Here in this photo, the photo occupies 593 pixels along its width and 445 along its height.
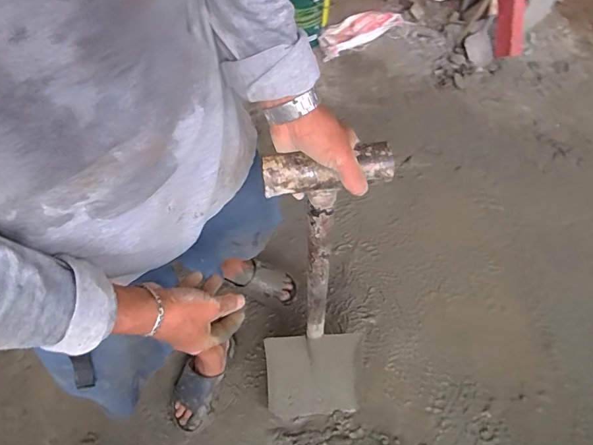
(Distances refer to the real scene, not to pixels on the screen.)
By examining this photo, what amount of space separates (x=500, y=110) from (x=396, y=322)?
2.912 feet

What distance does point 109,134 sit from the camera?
305 mm

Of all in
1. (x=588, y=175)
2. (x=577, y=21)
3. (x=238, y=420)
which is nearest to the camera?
(x=238, y=420)

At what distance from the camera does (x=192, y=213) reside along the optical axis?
512 mm

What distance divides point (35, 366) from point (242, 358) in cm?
57.7

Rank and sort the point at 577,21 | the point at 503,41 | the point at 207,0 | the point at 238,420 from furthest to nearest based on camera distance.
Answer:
the point at 577,21 > the point at 503,41 > the point at 238,420 > the point at 207,0

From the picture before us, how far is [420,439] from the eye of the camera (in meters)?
1.09

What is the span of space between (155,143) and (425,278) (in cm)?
111.8

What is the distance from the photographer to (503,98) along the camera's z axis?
1.61 meters

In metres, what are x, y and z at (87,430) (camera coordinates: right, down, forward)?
(-0.546, 0.541, 1.098)

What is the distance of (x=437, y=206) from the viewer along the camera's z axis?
4.760 feet

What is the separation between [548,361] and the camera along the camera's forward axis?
3.911 feet

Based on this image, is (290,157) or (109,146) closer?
(109,146)

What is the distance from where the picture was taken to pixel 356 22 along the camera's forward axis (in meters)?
1.91

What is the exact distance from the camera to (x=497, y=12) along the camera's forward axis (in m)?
1.71

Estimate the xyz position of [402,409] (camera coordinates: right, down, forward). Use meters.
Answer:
(0.273, 0.487, 1.126)

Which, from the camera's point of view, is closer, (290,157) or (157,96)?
(157,96)

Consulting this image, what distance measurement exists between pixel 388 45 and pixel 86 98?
1792 millimetres

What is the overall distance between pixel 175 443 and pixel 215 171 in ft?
2.93

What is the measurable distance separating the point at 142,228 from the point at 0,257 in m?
0.14

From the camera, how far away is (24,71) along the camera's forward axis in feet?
0.66

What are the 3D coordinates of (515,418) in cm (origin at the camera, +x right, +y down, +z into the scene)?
(56.3, 50.7, 112.6)

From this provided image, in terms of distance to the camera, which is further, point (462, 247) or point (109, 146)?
point (462, 247)
